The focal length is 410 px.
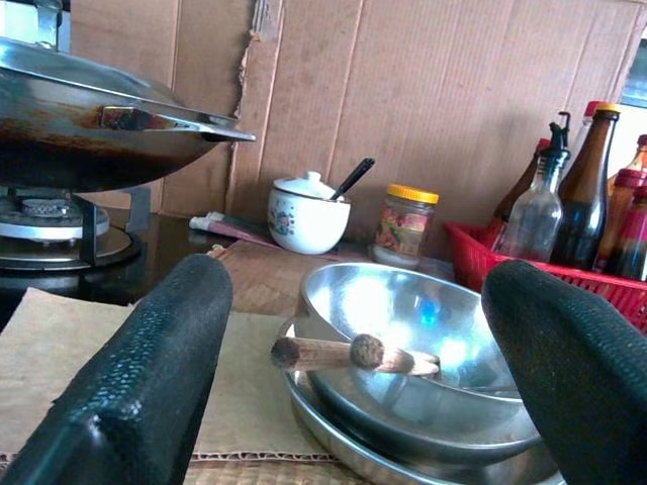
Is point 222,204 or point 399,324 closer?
point 399,324

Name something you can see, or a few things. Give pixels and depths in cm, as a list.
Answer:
- shallow steel plate [334, 428]: 17.6 cm
- wooden stick [349, 352]: 18.0 cm

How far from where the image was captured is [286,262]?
20.42 inches

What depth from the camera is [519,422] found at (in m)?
0.177

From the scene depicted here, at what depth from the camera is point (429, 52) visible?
59.9 centimetres

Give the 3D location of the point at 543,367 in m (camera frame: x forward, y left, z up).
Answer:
(0.078, -0.042, -0.025)

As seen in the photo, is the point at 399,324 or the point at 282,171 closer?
the point at 399,324

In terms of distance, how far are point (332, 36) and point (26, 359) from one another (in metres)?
0.558

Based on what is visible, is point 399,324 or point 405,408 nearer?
point 405,408

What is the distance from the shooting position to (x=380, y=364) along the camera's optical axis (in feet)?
0.575

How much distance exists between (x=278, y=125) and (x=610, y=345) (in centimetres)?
61.5

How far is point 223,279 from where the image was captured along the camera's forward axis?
9.2cm

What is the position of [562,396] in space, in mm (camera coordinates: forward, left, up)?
(73, -43, -28)

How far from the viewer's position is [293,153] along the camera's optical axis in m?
0.644

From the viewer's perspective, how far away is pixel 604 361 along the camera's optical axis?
0.063 meters

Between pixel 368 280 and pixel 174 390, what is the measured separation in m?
0.215

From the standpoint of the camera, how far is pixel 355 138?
633mm

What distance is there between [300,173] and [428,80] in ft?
0.773
